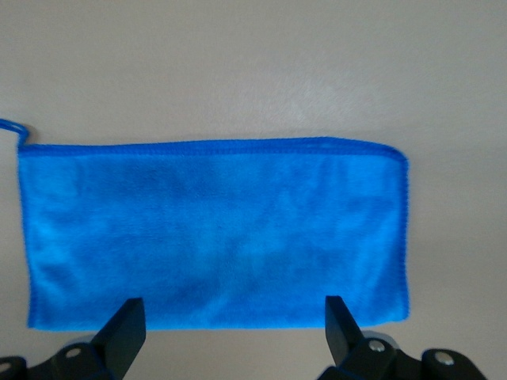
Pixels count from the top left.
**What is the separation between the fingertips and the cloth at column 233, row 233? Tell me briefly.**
The separation between the fingertips and the cloth at column 233, row 233 measures 7.8 cm.

